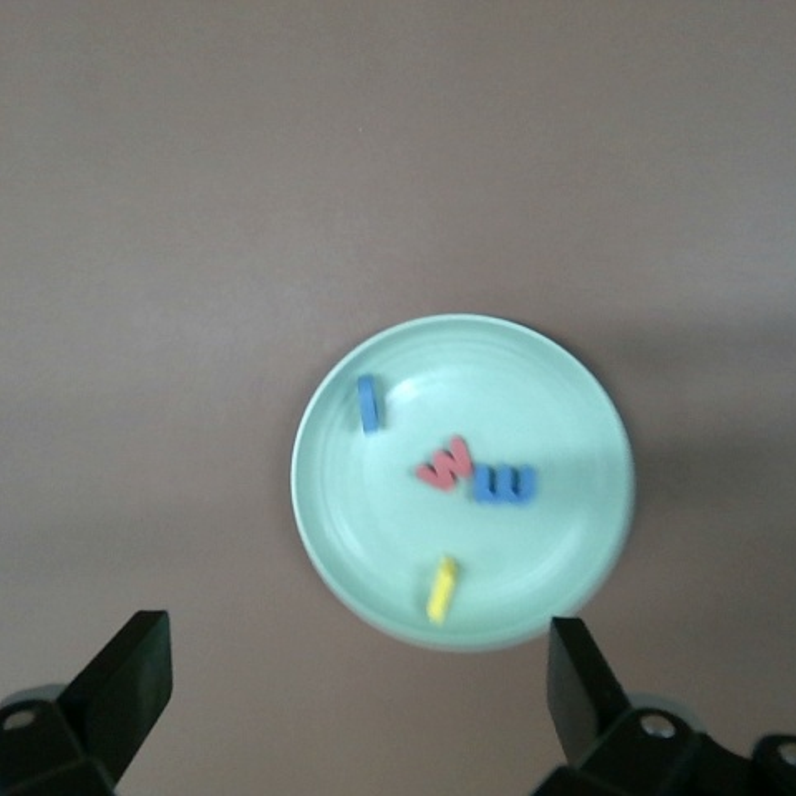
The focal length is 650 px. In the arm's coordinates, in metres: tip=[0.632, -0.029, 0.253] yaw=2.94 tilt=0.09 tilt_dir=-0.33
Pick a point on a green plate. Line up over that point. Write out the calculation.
Green plate: at (483, 380)
Going straight down, the gripper lands at: (418, 476)
Offset right in the picture ~ 0.040 m
Offset up in the picture ~ 0.059 m
Picture right, in the arm's axes = (cos(yaw), sin(yaw)) = (cos(2.94), sin(2.94)) = (-0.980, 0.200)
Picture up, in the arm's axes = (-sin(yaw), cos(yaw)) = (-0.200, -0.980)
Move = offset right * picture right + offset up * picture up = 0.040 * (-0.980, 0.200) + 0.059 * (-0.200, -0.980) = (-0.051, -0.050) m
Goal = tip + move = (0.632, -0.029) + (-0.051, -0.050) = (0.581, -0.079) m
Length of the move = sqrt((-0.051)**2 + (-0.050)**2) = 0.071 m
Lined up to begin with (within 0.02 m)? 0.071 >= 0.02, so no
